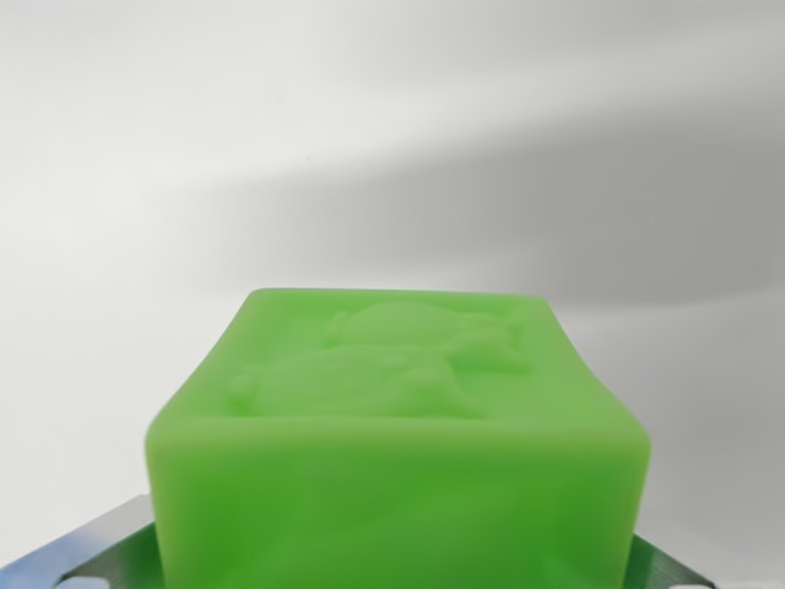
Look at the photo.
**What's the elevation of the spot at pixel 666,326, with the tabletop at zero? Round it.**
0 inches

